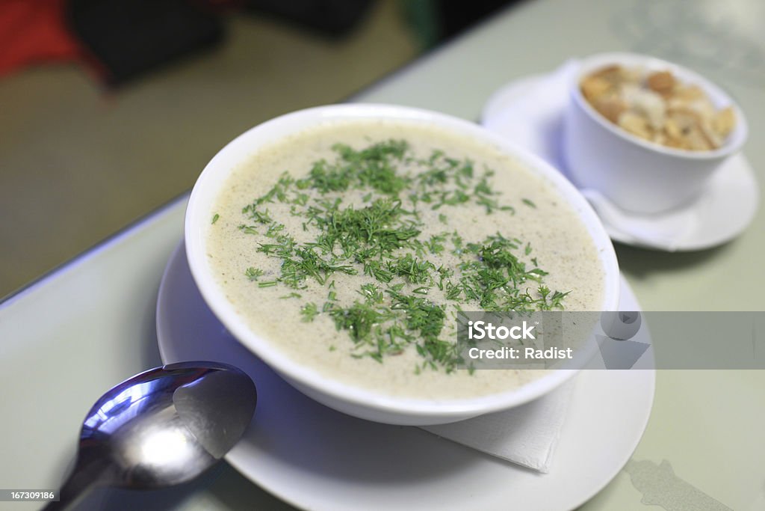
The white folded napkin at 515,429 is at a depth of 13.1 inches.
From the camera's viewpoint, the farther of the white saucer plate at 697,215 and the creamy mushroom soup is the white saucer plate.
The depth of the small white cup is 16.5 inches.
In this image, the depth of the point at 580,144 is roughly 17.4 inches.
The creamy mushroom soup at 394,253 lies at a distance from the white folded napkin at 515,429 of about 3.1 inches.
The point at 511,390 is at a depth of 12.2 inches.
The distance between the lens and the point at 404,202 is 15.0 inches.
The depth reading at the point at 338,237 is 13.9 inches.
